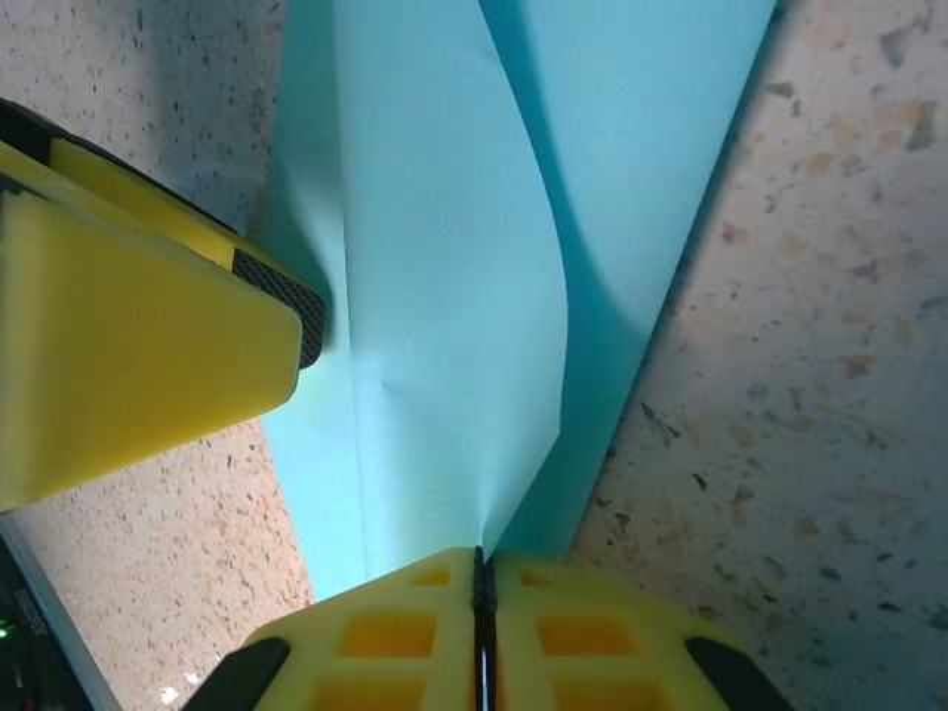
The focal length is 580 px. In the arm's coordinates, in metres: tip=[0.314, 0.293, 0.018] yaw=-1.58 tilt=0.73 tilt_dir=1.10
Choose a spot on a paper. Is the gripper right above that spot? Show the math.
Paper: pixel (446, 267)
Going straight down, the gripper lands at: (519, 554)
Error right in the image ≈ -0.009 m
Error up in the image ≈ 0.049 m
Image right, in the arm's axes = (cos(yaw), sin(yaw)) = (cos(-1.58), sin(-1.58)) = (-0.009, -1.000)
Image up, in the arm's axes = (-sin(yaw), cos(yaw)) = (1.000, -0.009)
Move = error right × image right + error up × image up = -0.009 × (-0.009, -1.000) + 0.049 × (1.000, -0.009) = (0.049, 0.009) m
Target = tip + move = (0.314, 0.293) + (0.049, 0.009) = (0.363, 0.302) m
Distance to move = √(0.049² + 0.009²) = 0.050 m
Lined up (within 0.02 m)? 0.050 ≥ 0.02, so no
